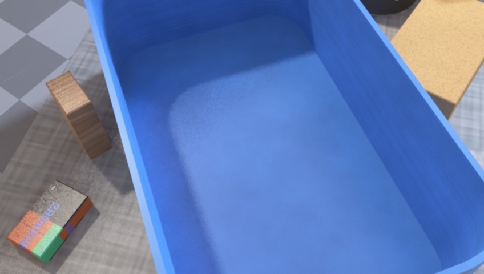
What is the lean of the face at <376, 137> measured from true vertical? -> About 0°
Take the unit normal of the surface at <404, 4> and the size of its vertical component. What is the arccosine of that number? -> About 90°
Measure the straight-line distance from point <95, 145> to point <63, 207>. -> About 0.06 metres
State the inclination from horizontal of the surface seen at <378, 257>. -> About 0°
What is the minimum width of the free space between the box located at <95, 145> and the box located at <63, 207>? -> About 0.03 metres
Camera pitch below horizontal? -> About 56°
